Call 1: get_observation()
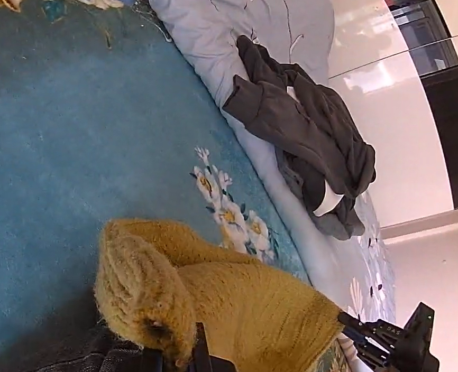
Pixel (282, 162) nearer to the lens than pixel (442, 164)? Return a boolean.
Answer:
True
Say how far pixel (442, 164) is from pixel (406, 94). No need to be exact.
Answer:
approx 49 cm
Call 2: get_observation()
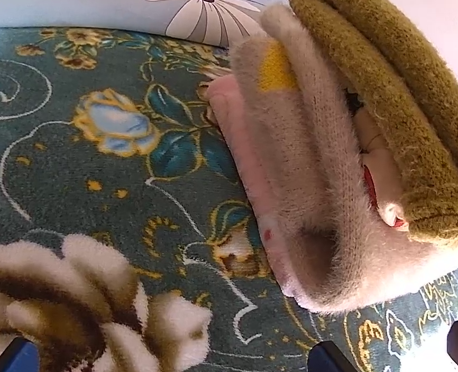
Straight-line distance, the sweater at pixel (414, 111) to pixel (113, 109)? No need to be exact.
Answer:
I'd say 23 cm.
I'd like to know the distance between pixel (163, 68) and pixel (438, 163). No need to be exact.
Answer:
The distance is about 30 cm.
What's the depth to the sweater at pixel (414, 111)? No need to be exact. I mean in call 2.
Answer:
Somewhere near 13 cm.
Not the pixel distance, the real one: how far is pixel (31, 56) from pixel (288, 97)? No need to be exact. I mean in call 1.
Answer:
roughly 48 cm
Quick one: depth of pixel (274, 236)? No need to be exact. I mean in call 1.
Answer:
I'd estimate 61 cm.
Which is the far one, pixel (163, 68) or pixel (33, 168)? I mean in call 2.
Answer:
Pixel (163, 68) is deeper.
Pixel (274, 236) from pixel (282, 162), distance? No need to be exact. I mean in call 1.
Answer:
14 cm or so.
